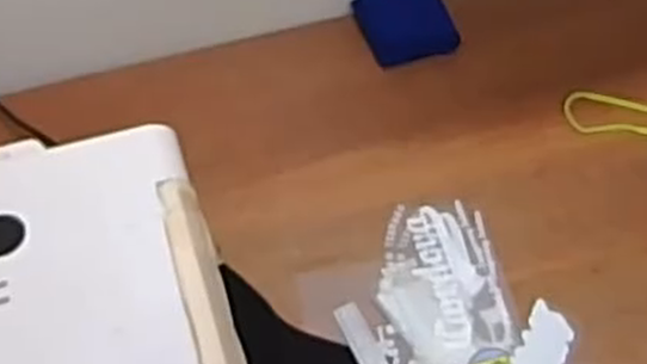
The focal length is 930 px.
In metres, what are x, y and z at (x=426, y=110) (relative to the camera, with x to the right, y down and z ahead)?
(0.126, -0.087, 1.124)

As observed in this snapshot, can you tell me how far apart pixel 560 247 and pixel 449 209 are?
128 millimetres

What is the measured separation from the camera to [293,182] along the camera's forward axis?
1069 millimetres

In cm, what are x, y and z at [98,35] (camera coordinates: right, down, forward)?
(-27.5, -18.0, 114.8)

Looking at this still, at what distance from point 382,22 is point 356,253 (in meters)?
0.32

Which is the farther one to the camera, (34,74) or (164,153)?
(34,74)

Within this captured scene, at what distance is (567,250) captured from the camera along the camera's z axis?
3.303 feet

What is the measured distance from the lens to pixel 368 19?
117.0 centimetres

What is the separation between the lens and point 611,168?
1074 mm

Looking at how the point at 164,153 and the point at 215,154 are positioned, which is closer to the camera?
the point at 164,153

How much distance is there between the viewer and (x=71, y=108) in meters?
1.14

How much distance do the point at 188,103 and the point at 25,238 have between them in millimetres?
365

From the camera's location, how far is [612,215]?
1.04 m

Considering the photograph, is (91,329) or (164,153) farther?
(164,153)

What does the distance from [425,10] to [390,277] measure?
365mm

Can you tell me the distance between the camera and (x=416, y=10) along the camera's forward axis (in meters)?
1.16

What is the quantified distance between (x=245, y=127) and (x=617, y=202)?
1.459ft

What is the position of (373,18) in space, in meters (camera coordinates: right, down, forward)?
(0.063, -0.207, 1.167)

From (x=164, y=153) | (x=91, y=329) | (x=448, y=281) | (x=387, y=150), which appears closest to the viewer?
(x=91, y=329)

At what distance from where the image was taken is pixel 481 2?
1.22 metres

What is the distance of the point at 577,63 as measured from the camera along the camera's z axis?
3.835ft

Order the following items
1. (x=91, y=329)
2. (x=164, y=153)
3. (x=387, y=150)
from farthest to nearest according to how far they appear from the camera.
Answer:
(x=387, y=150) → (x=164, y=153) → (x=91, y=329)

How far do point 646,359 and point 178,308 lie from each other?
0.48 metres
